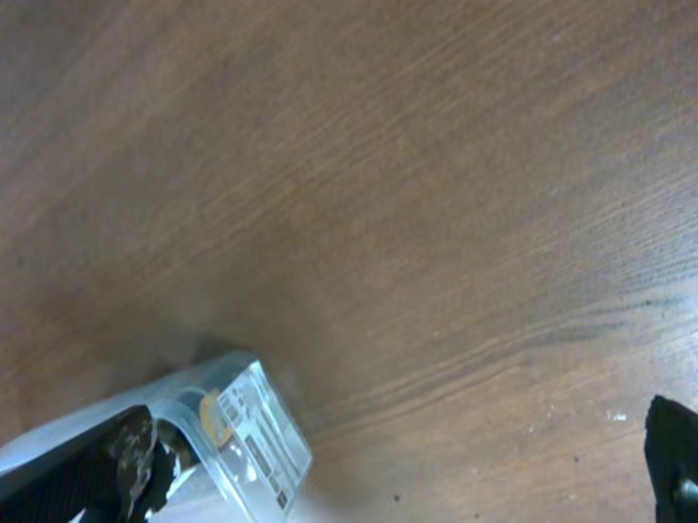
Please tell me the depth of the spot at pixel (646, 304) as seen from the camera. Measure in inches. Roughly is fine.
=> About 11 inches.
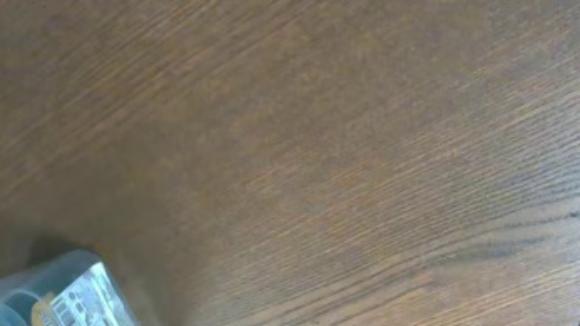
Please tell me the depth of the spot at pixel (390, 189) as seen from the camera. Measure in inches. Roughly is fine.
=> About 12 inches.
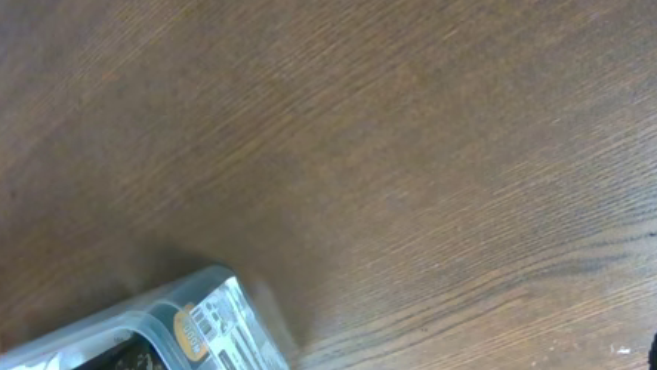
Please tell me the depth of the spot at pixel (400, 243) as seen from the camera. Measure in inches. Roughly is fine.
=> About 13 inches.
